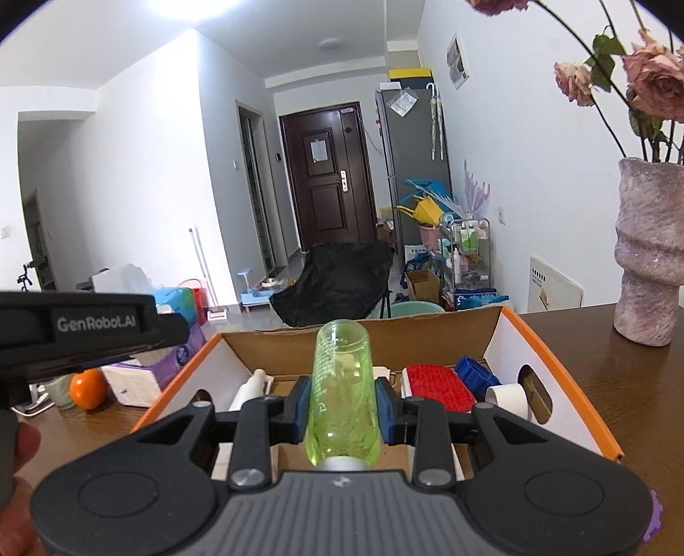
How much farther than pixel (434, 450) is pixel (205, 197) from the camera? Round it. Answer in a sentence.
Answer:
Pixel (205, 197) sits 2.3 m further back.
Guess how far pixel (393, 179) is from the lens. Round it. Tell me briefly.
Answer:
2.7 m from the camera.
Where along the depth axis is pixel (376, 37), counting from the camera? Round it. Answer in a sentence.
Answer:
Its depth is about 2.6 m.
